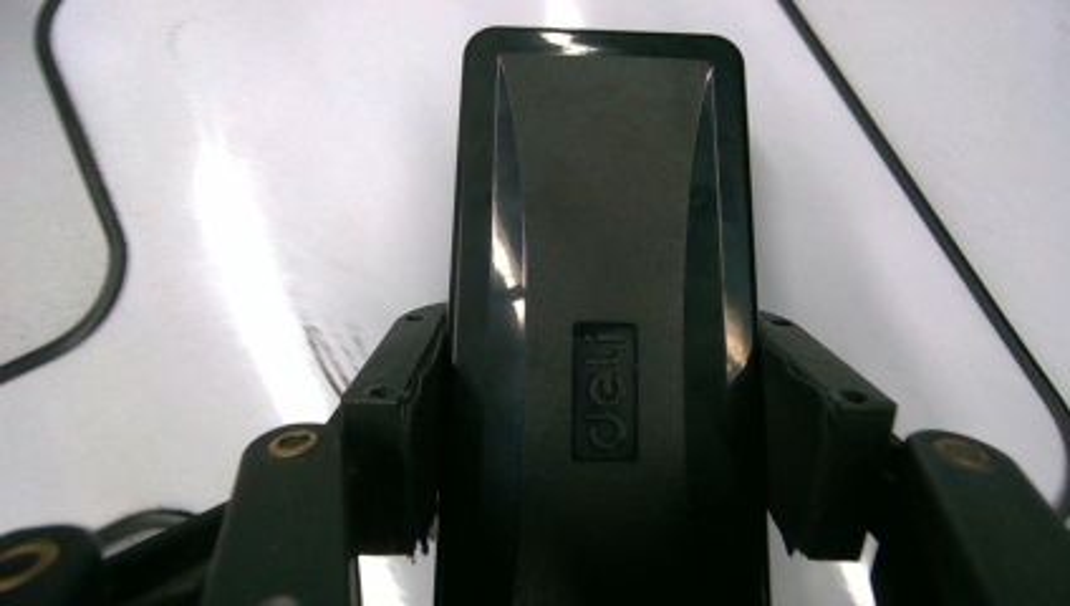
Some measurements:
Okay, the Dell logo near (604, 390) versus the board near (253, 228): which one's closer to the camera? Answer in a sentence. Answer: Weighing the Dell logo near (604, 390) against the board near (253, 228) for camera distance, the nearer is the Dell logo.
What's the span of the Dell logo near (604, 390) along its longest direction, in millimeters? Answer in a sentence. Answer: The true length of the Dell logo near (604, 390), not its pixel size, is 19 millimeters.
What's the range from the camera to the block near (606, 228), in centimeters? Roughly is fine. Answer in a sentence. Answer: In camera coordinates, the block near (606, 228) has a depth of 8 centimeters.
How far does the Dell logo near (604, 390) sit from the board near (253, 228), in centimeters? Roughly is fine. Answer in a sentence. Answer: The direct distance between the board near (253, 228) and the Dell logo near (604, 390) works out to 9 centimeters.
